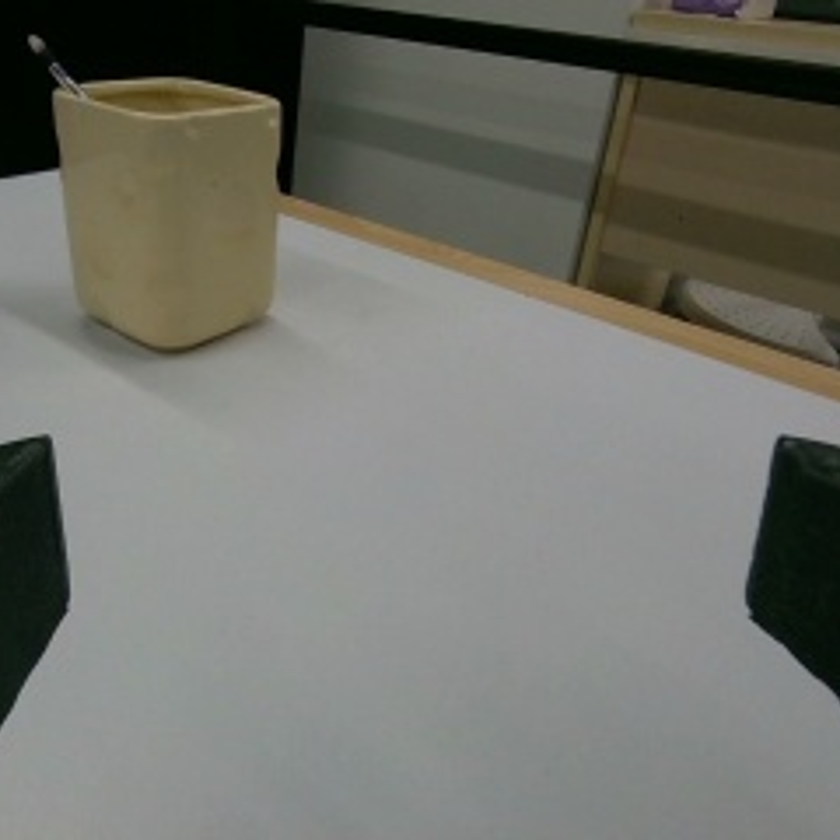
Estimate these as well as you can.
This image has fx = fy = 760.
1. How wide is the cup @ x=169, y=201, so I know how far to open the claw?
around 0.098 m
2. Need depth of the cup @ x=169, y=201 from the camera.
around 0.321 m
